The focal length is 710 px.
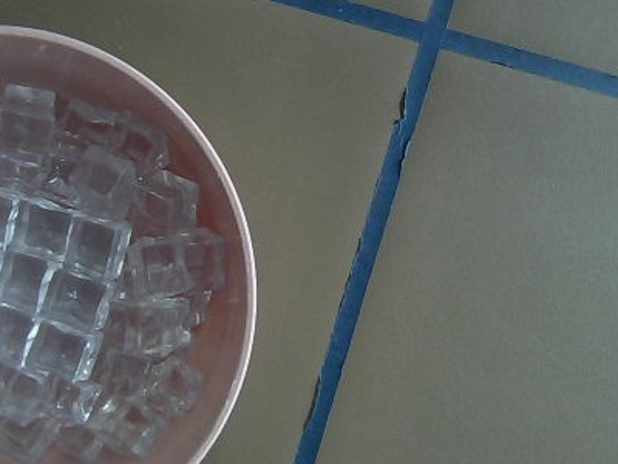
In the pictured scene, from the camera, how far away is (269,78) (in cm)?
35.6

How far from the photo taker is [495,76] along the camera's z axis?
359 mm

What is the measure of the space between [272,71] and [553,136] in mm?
142

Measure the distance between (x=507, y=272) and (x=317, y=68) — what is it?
13.8 centimetres

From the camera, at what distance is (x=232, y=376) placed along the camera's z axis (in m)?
0.27

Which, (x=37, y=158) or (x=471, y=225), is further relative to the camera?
(x=471, y=225)

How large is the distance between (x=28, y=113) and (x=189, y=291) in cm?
10.5

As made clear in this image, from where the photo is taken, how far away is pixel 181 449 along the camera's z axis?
0.934ft

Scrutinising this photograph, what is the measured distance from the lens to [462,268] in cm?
36.1

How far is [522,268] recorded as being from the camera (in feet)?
1.19

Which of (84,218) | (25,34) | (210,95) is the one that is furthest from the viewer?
(210,95)

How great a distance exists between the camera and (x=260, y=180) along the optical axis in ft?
1.17

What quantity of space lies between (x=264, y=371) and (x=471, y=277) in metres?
0.11

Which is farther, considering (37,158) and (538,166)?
(538,166)

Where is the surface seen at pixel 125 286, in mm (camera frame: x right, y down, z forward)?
(-80, 24, 306)

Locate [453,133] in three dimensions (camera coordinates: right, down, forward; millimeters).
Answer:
(71, -48, 359)

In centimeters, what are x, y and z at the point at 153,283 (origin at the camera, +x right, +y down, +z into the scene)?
(-6.8, 2.3, 30.7)

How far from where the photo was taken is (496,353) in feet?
1.19

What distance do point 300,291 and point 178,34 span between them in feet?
0.47

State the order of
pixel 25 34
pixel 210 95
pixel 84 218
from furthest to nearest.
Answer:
1. pixel 210 95
2. pixel 84 218
3. pixel 25 34

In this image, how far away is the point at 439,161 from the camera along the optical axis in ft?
1.18

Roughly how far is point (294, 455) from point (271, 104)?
0.578 feet

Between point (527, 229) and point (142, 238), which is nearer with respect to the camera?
point (142, 238)
